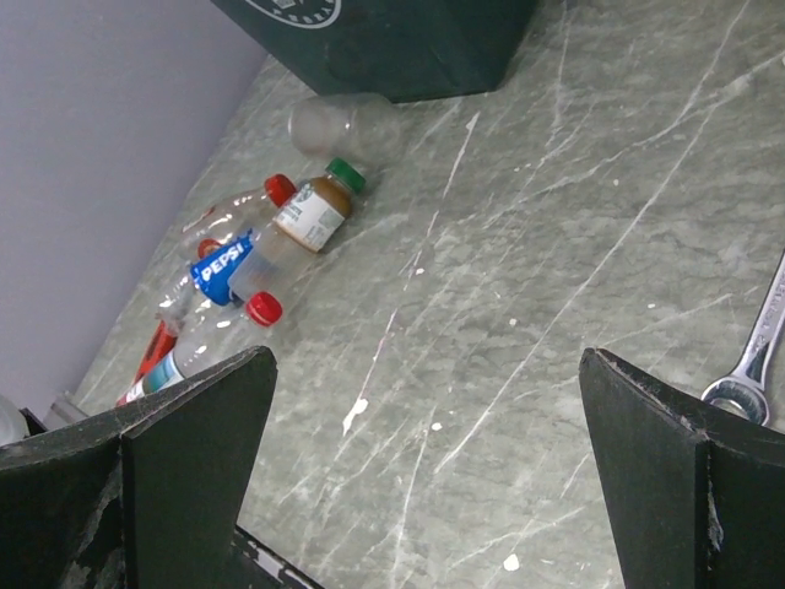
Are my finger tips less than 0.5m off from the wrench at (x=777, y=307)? yes
